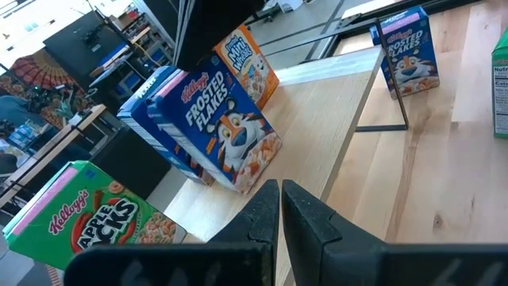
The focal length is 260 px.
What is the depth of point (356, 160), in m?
0.40
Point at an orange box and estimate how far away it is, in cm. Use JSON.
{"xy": [239, 51], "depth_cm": 32.8}
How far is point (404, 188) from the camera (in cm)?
32.8
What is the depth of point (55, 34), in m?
2.48
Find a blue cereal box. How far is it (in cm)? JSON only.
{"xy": [203, 110], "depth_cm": 21.8}
